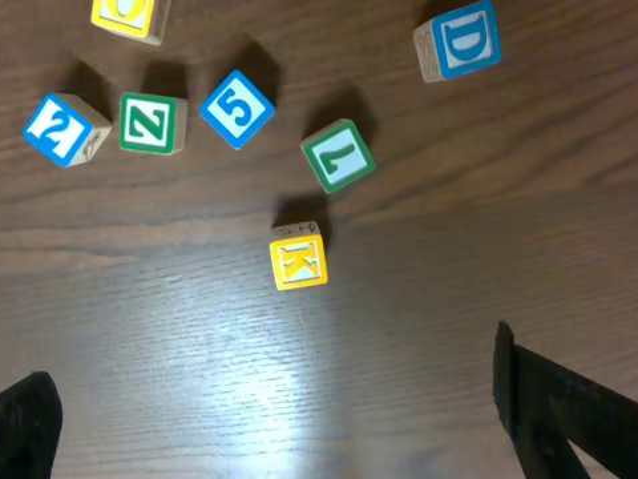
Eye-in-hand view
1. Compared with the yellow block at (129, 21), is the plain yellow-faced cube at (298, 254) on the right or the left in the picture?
right
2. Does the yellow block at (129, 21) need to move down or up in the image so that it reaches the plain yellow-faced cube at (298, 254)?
down
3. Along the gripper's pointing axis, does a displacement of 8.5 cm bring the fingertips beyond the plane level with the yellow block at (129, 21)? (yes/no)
no
